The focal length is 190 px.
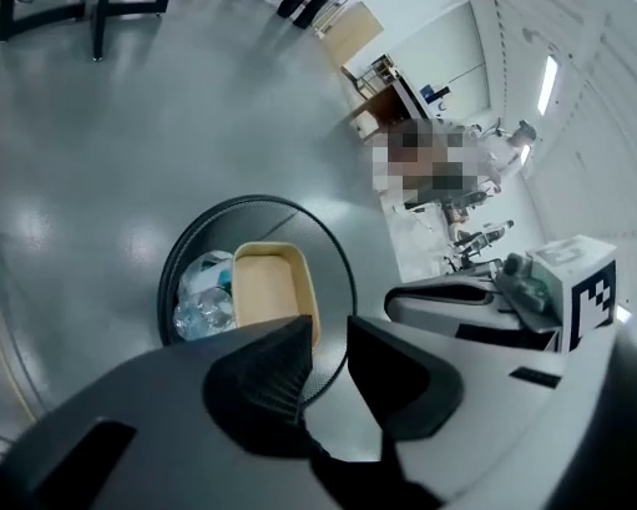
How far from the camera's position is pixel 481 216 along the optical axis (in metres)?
3.811

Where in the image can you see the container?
(266,286)

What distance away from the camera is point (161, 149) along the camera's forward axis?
0.310 metres

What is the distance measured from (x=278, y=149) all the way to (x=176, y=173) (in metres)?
0.341

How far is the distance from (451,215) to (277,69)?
17.707ft

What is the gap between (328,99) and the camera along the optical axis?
0.923 metres

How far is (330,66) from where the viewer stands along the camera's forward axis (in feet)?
3.788

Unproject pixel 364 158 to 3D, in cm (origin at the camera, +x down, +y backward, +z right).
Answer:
(-58.0, -102.9, 28.0)

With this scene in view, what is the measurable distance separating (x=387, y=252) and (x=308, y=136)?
667mm

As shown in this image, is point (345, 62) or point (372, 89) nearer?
point (345, 62)

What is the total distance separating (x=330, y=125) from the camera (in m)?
0.850

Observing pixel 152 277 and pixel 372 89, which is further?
pixel 372 89

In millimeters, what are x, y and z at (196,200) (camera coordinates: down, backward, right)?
(-114, -363, -270)

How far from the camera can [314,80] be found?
876mm

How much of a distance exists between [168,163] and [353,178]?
755mm

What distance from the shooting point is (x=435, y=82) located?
2307 mm

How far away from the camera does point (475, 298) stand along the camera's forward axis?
132 mm

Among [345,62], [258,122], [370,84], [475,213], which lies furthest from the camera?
[475,213]
